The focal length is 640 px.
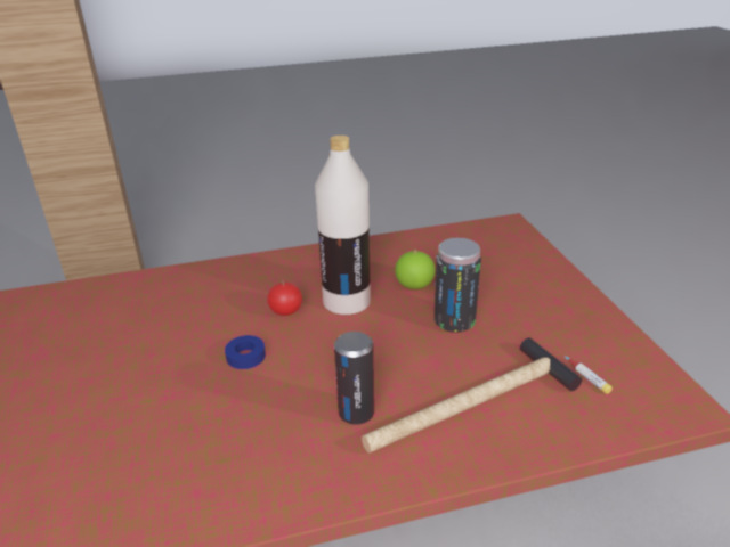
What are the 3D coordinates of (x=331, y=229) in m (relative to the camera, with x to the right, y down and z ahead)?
(-0.056, -0.072, 1.053)

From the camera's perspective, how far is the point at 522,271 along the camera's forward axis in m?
1.246

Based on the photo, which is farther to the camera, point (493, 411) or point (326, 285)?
point (326, 285)

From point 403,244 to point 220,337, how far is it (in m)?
0.449

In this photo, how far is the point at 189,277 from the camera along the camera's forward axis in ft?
4.119

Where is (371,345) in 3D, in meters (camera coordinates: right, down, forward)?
(0.008, 0.097, 0.855)

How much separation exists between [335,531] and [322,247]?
0.476 m

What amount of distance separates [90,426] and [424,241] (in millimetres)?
740

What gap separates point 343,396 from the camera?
0.884m

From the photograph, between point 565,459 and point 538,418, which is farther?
point 538,418

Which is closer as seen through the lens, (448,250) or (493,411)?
(493,411)

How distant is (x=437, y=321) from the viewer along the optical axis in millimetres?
1092

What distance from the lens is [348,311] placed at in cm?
113.8

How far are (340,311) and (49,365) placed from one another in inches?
19.18

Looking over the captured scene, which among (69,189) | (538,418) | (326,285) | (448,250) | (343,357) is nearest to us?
(343,357)

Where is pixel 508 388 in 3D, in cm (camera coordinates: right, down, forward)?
(21.3, 17.0, 94.8)

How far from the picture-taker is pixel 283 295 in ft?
3.628

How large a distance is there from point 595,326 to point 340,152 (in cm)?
52.6

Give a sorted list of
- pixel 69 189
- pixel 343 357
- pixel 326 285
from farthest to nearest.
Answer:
pixel 69 189, pixel 326 285, pixel 343 357

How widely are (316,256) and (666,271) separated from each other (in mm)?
1673

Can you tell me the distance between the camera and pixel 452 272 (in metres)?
1.020

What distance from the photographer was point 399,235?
1.380 meters

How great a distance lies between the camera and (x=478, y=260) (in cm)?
103.0
